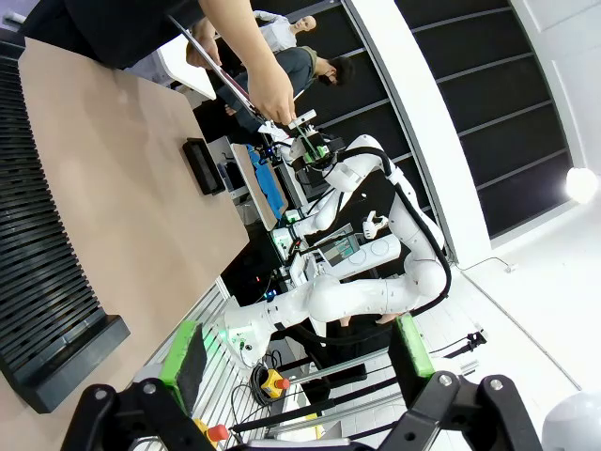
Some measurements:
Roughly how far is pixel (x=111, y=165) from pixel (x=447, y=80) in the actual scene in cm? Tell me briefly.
Going straight from pixel (x=111, y=165) to pixel (x=447, y=80) covers 506 centimetres.
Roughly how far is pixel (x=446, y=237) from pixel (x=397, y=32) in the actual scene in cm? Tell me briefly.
Going straight from pixel (x=446, y=237) to pixel (x=397, y=32) covers 309 centimetres.
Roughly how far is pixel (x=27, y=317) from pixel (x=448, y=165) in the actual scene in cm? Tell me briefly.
Going straight from pixel (x=27, y=317) to pixel (x=448, y=165) covers 491 centimetres.
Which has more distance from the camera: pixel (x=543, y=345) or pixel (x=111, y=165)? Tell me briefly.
Between pixel (x=111, y=165) and pixel (x=543, y=345), the greater distance from the camera belongs to pixel (x=543, y=345).
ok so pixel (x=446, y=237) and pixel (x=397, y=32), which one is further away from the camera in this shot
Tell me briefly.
Between pixel (x=446, y=237) and pixel (x=397, y=32), the more distant from the lens is pixel (x=446, y=237).
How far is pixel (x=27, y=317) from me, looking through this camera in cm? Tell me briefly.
From where the picture was taken, pixel (x=27, y=317) is about 27 centimetres away.
